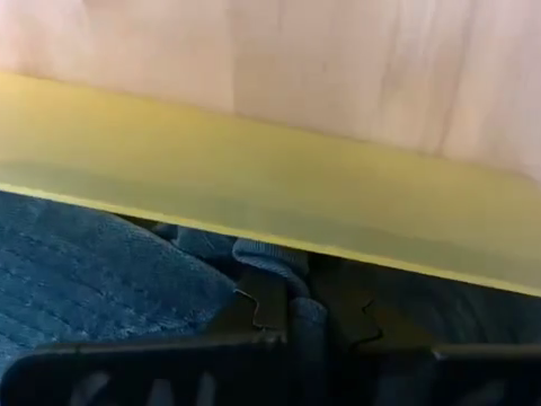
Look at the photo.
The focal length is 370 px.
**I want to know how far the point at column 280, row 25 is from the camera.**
Roughly 106mm.

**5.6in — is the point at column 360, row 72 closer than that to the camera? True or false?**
true

